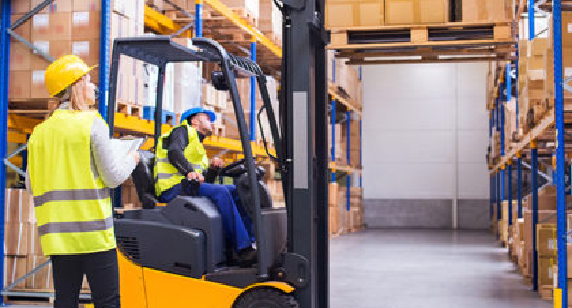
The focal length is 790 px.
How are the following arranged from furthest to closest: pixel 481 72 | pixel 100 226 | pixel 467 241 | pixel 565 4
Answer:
pixel 481 72 > pixel 467 241 > pixel 565 4 > pixel 100 226

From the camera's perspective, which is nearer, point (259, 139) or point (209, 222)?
point (209, 222)

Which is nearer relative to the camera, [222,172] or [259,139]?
[222,172]

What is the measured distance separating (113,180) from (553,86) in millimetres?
4569

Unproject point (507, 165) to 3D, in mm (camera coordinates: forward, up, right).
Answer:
(15151, -216, 4182)

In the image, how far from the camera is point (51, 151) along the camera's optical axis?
12.0ft

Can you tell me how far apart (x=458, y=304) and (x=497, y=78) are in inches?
321

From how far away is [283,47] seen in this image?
5.57 metres

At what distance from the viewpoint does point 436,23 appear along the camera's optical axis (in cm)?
640

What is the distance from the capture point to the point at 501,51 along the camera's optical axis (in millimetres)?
6583

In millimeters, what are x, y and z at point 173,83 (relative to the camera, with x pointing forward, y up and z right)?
(8869, 788, -1263)

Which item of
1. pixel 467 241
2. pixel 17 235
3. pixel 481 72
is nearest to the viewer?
pixel 17 235

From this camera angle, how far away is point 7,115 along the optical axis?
7318 millimetres

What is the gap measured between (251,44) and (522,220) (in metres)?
4.82

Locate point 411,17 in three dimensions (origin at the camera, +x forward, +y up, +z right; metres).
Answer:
(6.44, 1.11, 1.02)

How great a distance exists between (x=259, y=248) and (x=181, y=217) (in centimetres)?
59

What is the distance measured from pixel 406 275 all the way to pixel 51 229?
24.3 ft

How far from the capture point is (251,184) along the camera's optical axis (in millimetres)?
5074

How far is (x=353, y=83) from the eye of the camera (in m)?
21.3

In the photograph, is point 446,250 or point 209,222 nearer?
point 209,222

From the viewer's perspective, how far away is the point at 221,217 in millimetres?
5541

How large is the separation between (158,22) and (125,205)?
2489mm

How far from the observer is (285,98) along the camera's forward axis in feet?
18.0
